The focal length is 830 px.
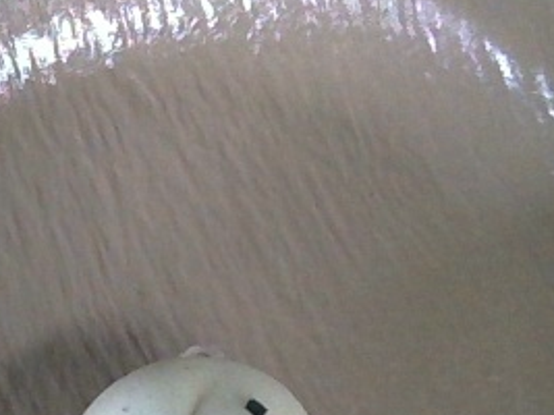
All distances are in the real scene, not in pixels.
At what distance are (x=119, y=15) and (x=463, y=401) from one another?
0.098m

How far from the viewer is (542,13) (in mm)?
171

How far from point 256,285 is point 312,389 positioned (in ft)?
0.072

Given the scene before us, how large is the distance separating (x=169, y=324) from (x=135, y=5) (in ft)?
0.209

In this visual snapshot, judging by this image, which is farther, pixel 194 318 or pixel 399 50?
pixel 399 50

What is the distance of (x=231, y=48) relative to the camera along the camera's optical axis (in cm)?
17.1

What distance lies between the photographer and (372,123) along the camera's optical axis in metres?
0.172

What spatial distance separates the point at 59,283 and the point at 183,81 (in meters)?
0.048

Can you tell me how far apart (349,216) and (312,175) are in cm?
1.1

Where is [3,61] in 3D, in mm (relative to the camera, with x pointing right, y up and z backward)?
(-53, 29, -158)

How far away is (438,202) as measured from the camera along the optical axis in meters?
0.168

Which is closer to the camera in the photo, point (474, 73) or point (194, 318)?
point (194, 318)

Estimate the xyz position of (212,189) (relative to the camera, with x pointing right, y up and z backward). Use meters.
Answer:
(-0.013, 0.003, -0.164)

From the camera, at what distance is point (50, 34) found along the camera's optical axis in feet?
0.532

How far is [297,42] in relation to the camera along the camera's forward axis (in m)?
0.173

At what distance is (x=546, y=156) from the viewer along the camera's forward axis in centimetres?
16.9

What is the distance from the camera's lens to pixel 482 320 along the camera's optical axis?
160mm

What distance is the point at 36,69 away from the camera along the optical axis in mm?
161

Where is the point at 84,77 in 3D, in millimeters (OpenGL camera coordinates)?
(-38, 26, -164)

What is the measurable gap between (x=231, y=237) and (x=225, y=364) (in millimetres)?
60
